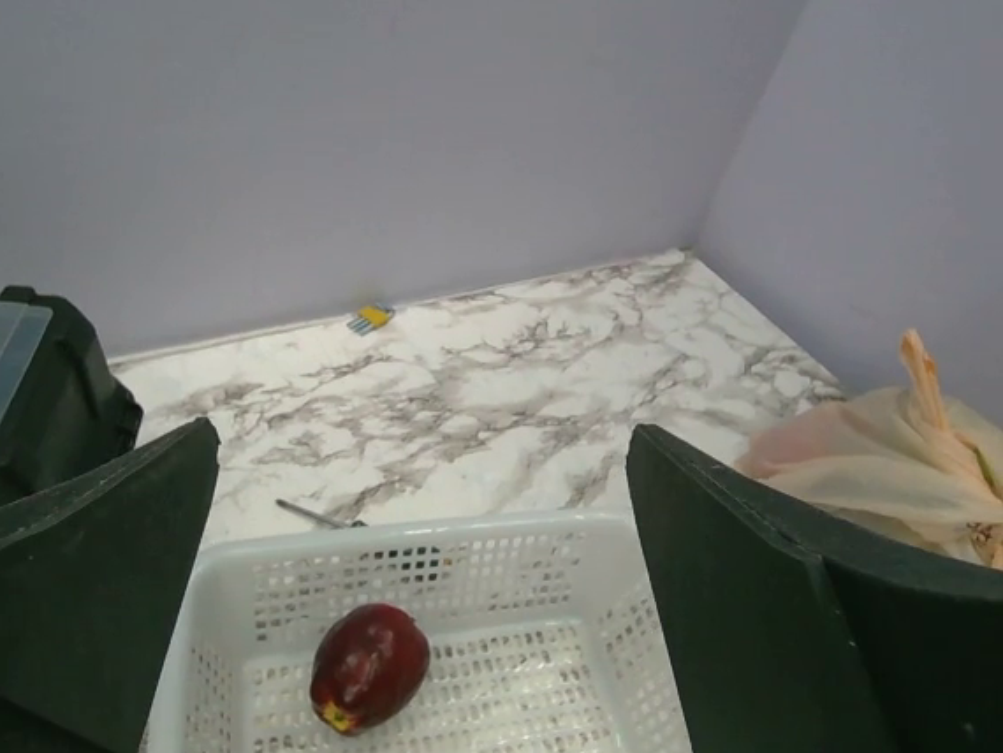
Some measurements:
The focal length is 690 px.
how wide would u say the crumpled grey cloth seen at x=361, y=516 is no crumpled grey cloth visible
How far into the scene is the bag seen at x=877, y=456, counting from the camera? about 23 inches
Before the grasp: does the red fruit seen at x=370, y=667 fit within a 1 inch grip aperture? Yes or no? no
